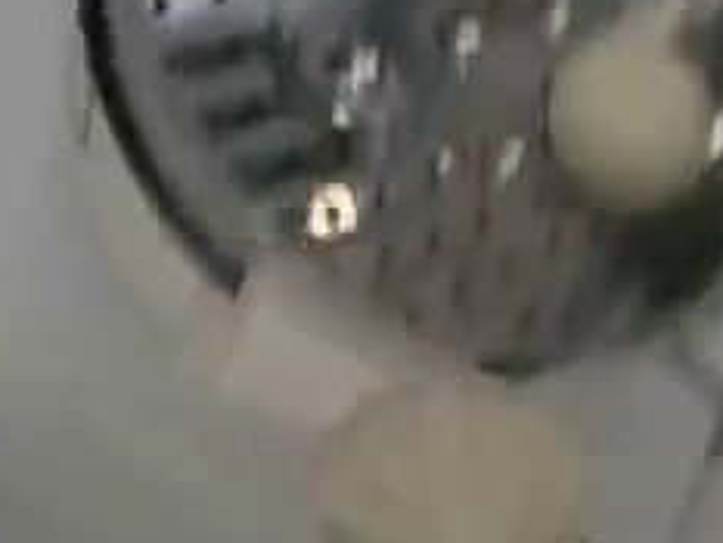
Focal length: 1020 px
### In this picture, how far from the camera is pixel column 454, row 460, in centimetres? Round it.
In this image, the depth of pixel column 454, row 460 is roughly 20 centimetres.

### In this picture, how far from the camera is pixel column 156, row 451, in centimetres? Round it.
In this image, the depth of pixel column 156, row 451 is roughly 50 centimetres.

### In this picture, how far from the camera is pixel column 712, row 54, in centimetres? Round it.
In this image, the depth of pixel column 712, row 54 is roughly 45 centimetres.

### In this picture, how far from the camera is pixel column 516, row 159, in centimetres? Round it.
In this image, the depth of pixel column 516, row 159 is roughly 43 centimetres.

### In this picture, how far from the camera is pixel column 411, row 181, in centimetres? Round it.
In this image, the depth of pixel column 411, row 181 is roughly 42 centimetres.

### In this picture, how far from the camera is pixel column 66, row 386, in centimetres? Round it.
In this image, the depth of pixel column 66, row 386 is roughly 49 centimetres.

